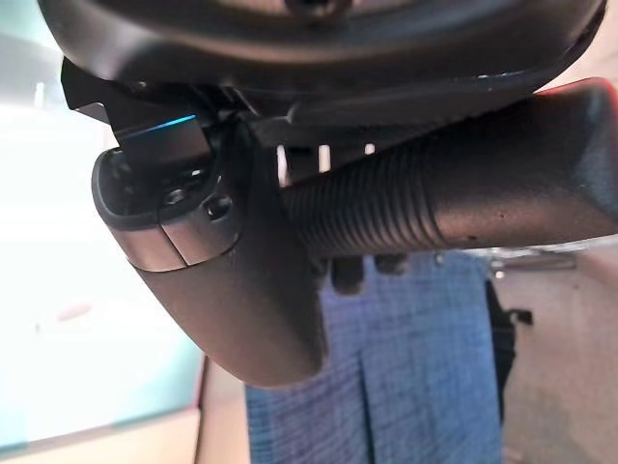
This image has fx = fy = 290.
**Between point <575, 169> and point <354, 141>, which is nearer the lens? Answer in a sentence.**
From the camera's viewpoint, the closer of point <354, 141> and point <575, 169> is point <575, 169>.

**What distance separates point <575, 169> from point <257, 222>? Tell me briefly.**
distance from point <575, 169> to point <257, 222> is roughly 0.06 meters

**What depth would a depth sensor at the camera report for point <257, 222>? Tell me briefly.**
The z-distance from the camera to point <257, 222> is 0.06 meters.

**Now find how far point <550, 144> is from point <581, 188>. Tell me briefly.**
The distance of point <581, 188> from point <550, 144> is about 0.01 meters.

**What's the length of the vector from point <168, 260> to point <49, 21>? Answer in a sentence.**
Measured in 3D, the distance from point <168, 260> to point <49, 21> is 0.04 meters.

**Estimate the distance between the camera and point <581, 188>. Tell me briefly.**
Point <581, 188> has a depth from the camera of 0.05 meters.

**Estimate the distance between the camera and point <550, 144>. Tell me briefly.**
The photo places point <550, 144> at a depth of 0.05 meters.

